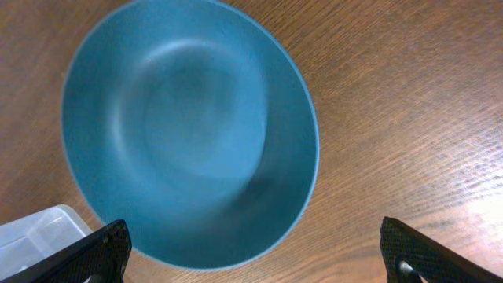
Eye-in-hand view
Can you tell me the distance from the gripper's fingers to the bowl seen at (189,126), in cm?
15.2
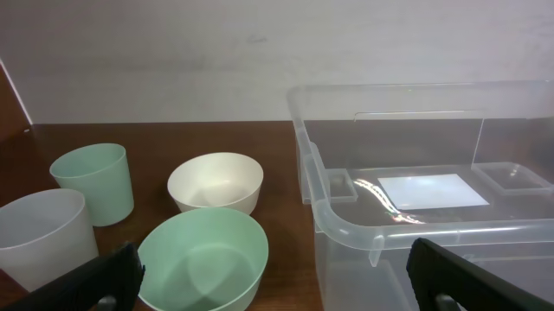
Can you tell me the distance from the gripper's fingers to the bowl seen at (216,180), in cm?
32.1
